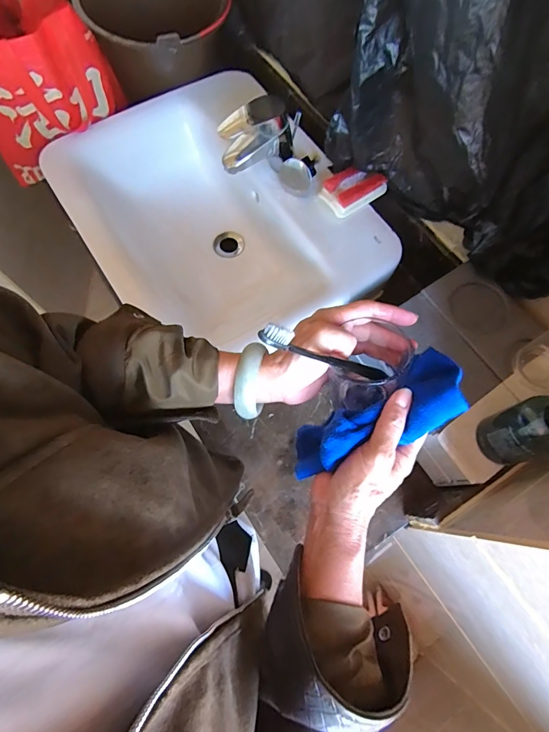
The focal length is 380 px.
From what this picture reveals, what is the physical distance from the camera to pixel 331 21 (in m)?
0.495

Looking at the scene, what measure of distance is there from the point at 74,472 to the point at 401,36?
21.55 inches

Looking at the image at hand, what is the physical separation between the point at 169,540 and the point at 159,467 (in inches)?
1.96

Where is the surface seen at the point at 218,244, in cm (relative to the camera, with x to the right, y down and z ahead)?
(-10.9, -23.7, 74.4)

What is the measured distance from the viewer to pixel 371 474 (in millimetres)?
297

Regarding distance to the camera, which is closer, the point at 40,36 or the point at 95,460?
the point at 95,460

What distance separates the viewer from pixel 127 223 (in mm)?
810

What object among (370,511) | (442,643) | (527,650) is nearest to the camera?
(370,511)

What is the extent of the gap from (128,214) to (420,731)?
1296 mm

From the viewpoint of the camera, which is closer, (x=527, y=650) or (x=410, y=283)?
(x=527, y=650)

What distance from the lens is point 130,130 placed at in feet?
2.290

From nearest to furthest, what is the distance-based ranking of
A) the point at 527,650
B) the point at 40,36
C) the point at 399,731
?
1. the point at 527,650
2. the point at 40,36
3. the point at 399,731

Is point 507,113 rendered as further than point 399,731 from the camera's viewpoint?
No

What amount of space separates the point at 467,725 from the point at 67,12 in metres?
1.475

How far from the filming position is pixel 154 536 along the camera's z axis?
22.1 cm

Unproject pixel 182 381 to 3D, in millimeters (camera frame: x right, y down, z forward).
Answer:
(-80, 14, 332)

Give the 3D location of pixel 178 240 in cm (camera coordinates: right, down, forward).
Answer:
(-21.7, -28.5, 86.1)

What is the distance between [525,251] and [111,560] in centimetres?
55.7

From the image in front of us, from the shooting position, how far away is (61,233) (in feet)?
3.278

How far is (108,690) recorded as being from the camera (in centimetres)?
15.5

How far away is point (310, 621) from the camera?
0.890 feet

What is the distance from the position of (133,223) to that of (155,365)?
0.602 metres

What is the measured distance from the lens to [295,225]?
0.660 m
